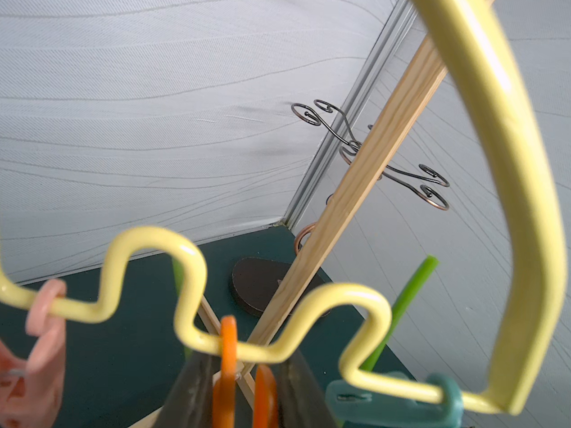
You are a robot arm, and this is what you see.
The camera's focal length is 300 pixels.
Is the teal clip less than 3 cm away from the gripper tips or not? Write 1 for yes and 0 for no.
0
